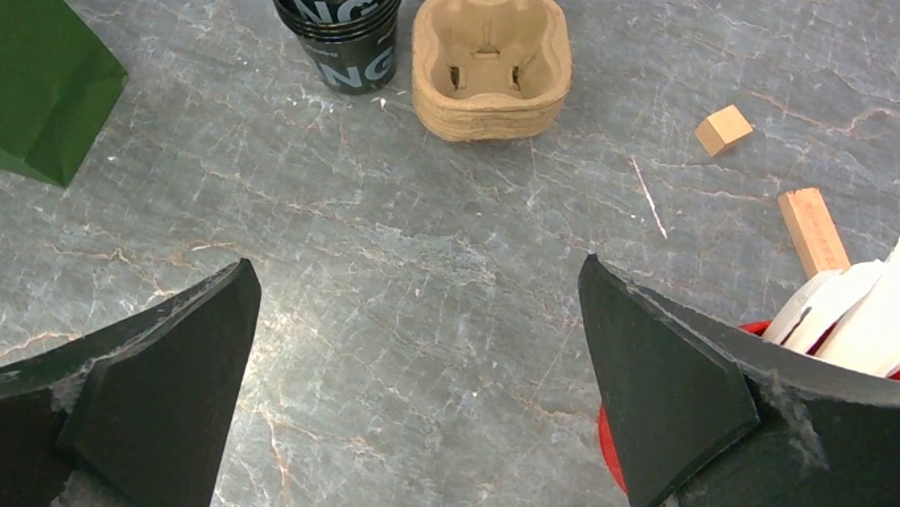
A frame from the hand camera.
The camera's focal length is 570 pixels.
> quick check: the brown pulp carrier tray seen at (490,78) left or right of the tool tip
right
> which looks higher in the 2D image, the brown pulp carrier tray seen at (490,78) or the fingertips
the brown pulp carrier tray seen at (490,78)
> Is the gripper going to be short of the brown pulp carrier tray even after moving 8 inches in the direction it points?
yes
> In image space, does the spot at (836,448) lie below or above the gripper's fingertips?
below
